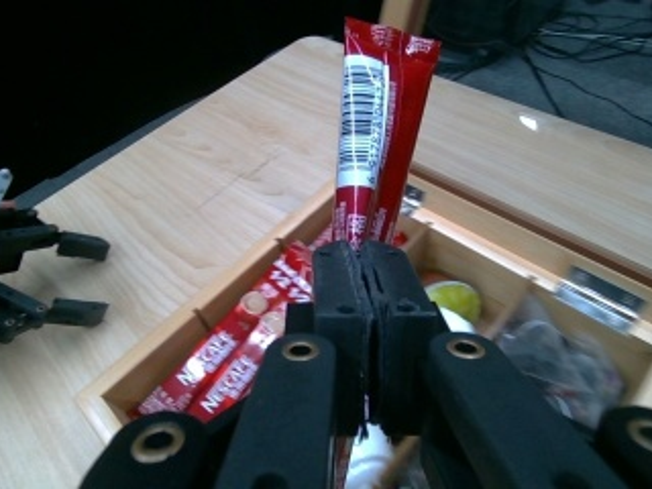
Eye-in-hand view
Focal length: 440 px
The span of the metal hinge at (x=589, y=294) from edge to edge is 2.1 cm.
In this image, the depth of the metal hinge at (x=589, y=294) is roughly 23.8 cm.
